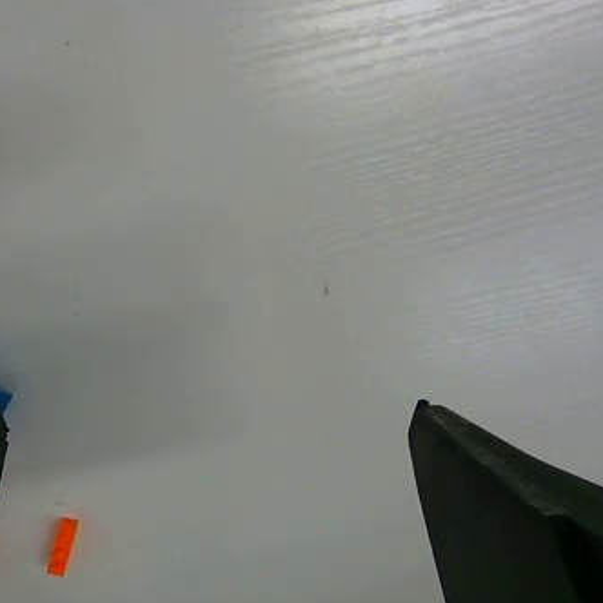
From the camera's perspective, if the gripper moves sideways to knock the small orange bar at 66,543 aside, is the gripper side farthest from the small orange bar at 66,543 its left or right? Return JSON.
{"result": "right"}

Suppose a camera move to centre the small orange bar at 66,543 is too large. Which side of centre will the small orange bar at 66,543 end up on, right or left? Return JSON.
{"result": "right"}

